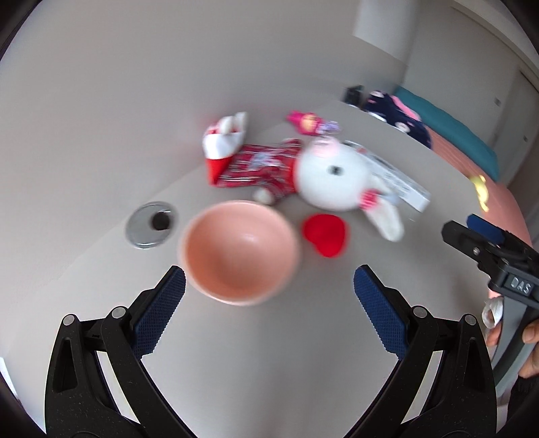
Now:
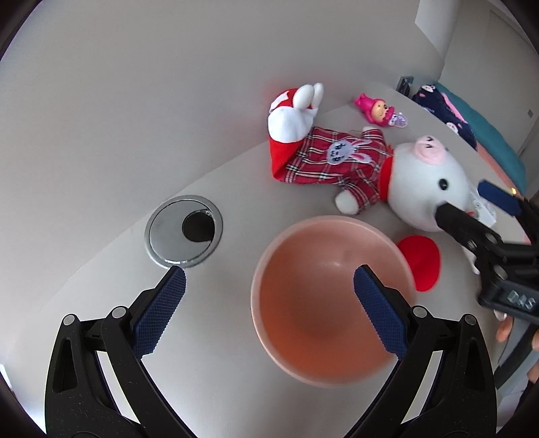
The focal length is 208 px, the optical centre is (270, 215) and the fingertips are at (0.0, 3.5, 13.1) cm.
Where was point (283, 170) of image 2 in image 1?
[217, 179]
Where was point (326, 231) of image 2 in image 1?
[232, 211]
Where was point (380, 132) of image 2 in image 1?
[299, 140]
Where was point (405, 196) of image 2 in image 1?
[307, 185]
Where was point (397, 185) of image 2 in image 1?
[300, 178]
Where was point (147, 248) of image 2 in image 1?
[126, 238]
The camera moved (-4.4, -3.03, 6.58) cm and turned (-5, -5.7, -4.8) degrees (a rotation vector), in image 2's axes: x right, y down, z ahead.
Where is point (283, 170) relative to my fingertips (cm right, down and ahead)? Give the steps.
In image 1: (217, 179)
Lens distortion: small
Corrected for the turn = (217, 179) rotated by (5, 5.7, 4.8) degrees = (242, 157)
Shift in x = 242 - 283 = -41 px
Pixels from centre = 242 - 270 = -28 px
Depth = (focal length * move right - pixels from centre * move ahead) / shift = (208 * (-4.4) - (-28) * 6.58) / (-41) = (-915.2 - (-184.24)) / (-41) = -730.96 / (-41) = 17.8 cm
Right of the camera = (x - centre x) * depth / focal length = (283 - 270) * 17.8 / 208 = 1.1 cm
Down from the camera = (y - centre y) * depth / focal length = (170 - 215) * 17.8 / 208 = -3.9 cm
From the fingertips = (right, down, depth) - fingertips = (1.1, -3.9, 17.8) - (0.0, 3.5, 13.1) = (1.1, -7.4, 4.7) cm
Between the fingers? no
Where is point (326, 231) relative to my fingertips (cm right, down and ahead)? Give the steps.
In image 1: (232, 211)
Lens distortion: small
Corrected for the turn = (232, 211) rotated by (5, 5.7, 4.8) degrees = (254, 191)
Shift in x = 254 - 326 = -72 px
Pixels from centre = 254 - 270 = -16 px
Depth = (focal length * move right - pixels from centre * move ahead) / shift = (208 * (-4.4) - (-16) * 6.58) / (-72) = (-915.2 - (-105.28)) / (-72) = -809.92 / (-72) = 11.2 cm
Right of the camera = (x - centre x) * depth / focal length = (326 - 270) * 11.2 / 208 = 3.0 cm
Down from the camera = (y - centre y) * depth / focal length = (231 - 215) * 11.2 / 208 = 0.9 cm
From the fingertips = (right, down, depth) - fingertips = (3.0, 0.9, 11.2) - (0.0, 3.5, 13.1) = (3.0, -2.6, -1.9) cm
Between the fingers? no
